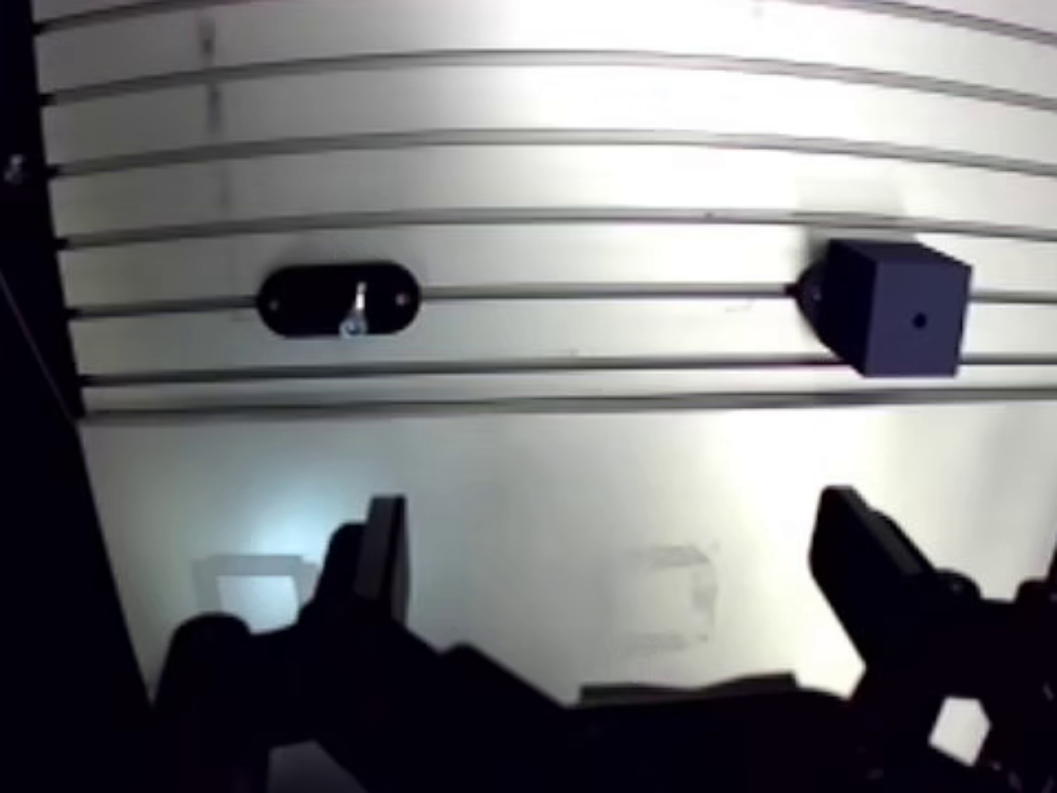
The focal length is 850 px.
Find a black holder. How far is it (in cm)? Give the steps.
Position in the image: (299, 302)
Edge pixels: (255, 303), (420, 296)
Span in pixels = sqrt((420 - 255)^2 + (303 - 296)^2) = 165 px
Actual span: about 10.5 cm
Depth = focal length * actual span / span in pixels = 850 * 10.5 / 165 = 54.1 cm
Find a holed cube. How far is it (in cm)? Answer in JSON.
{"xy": [888, 308], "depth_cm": 46.9}
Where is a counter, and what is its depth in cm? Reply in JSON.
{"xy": [528, 466], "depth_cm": 57.4}
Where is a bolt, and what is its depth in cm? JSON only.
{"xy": [354, 313], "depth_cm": 49.6}
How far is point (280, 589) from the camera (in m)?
0.605
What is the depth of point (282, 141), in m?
0.502
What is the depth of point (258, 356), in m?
0.552
